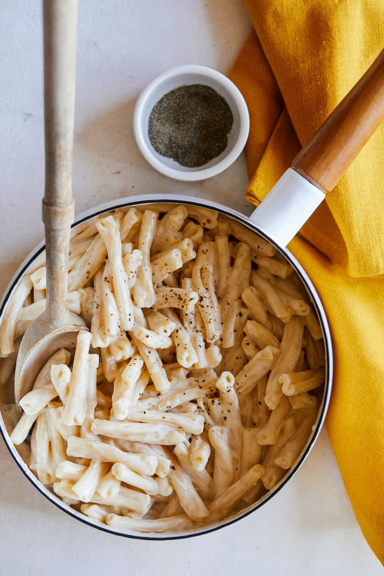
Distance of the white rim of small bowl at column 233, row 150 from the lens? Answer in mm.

The depth is 515 millimeters.

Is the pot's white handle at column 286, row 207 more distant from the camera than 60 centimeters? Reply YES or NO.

NO.

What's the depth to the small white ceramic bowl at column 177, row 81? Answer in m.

That's 0.526 meters.

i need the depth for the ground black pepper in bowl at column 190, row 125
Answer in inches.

I'd say 20.8 inches.

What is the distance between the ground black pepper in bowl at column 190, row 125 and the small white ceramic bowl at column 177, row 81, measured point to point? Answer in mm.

Approximately 29 millimeters.

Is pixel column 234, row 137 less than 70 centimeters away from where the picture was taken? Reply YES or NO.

YES.

